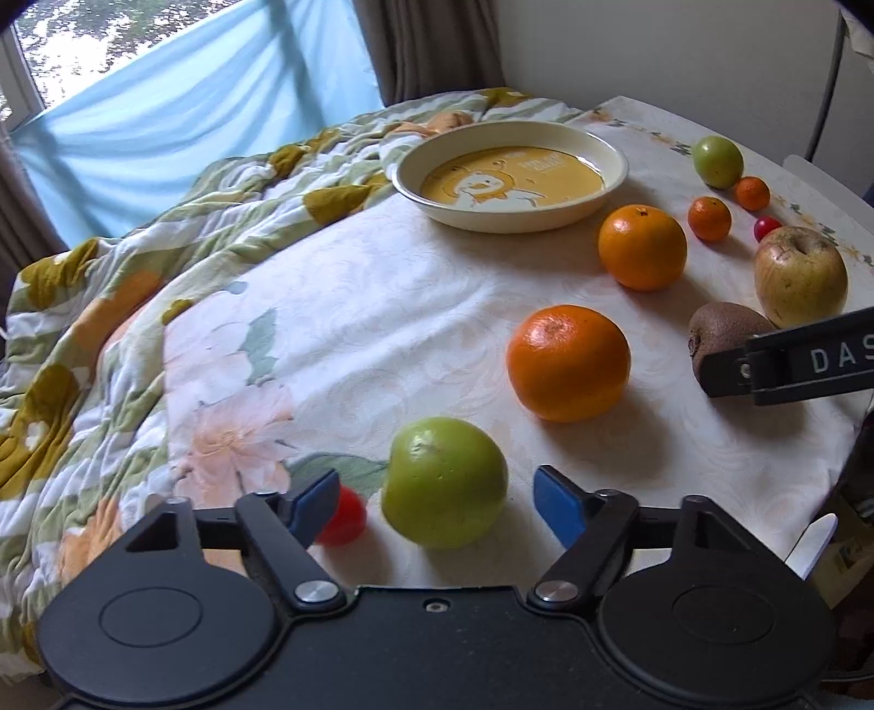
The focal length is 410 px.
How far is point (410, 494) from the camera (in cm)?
13.9
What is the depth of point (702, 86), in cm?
61.0
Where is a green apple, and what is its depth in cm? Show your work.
Pixel: (444, 481)
Opposite edges: (386, 470), (506, 500)
Size in the image = √((506 - 386)² + (500 - 470)²) = 124 px
Physical size ≈ 4.5 cm
Depth = focal length × physical size / size in the image = 410 × 4.5 / 124 = 14.9 cm
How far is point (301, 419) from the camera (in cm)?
21.9
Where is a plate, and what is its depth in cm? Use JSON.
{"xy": [614, 166], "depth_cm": 28.5}
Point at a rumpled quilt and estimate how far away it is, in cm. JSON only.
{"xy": [110, 305], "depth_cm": 60.6}
